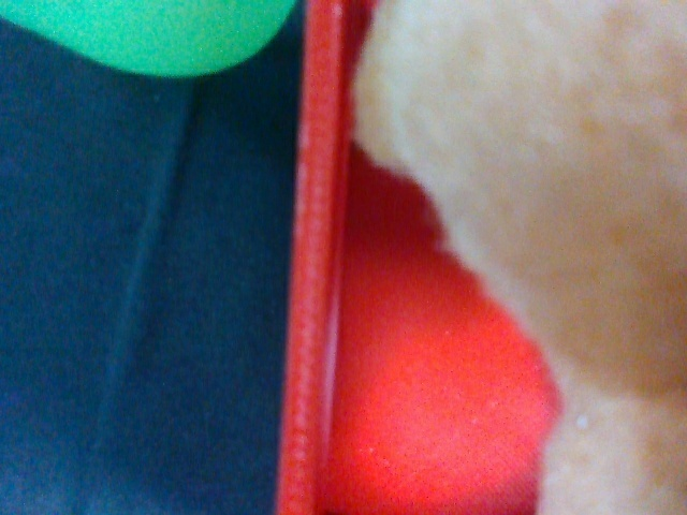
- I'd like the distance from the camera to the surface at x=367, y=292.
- Around 14.0cm.
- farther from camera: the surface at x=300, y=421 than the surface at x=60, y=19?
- no
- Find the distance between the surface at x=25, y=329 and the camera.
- About 14.3cm.
